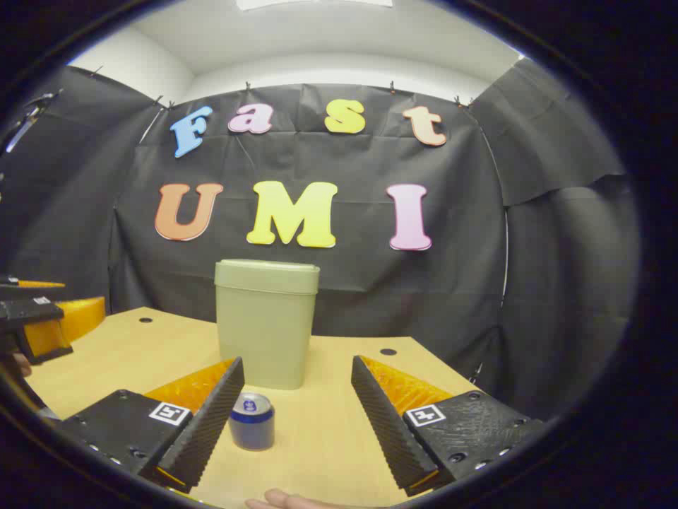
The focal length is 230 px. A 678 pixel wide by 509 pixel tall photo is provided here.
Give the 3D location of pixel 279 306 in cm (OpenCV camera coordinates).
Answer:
(-10.3, 10.4, 37.9)

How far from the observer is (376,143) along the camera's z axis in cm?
89.1

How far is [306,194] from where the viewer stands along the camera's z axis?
0.88 metres

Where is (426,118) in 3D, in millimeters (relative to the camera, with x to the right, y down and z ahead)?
(463, -749, 853)

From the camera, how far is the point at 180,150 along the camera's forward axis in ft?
2.56

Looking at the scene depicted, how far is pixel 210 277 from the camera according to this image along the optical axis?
0.79 metres

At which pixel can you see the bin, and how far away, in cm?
(265, 321), 37.7 cm

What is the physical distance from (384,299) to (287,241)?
454mm

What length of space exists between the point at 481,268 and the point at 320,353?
0.74 m

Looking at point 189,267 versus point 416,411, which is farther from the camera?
point 189,267

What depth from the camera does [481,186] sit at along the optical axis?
835 millimetres

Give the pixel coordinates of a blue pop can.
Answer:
[251,422]

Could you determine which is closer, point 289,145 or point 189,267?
point 189,267

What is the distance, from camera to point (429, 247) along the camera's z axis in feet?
2.75

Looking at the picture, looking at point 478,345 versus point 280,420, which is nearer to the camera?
point 280,420

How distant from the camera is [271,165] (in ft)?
2.89

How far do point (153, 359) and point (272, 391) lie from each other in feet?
1.04

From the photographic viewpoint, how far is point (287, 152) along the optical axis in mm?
887

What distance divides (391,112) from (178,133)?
3.538ft
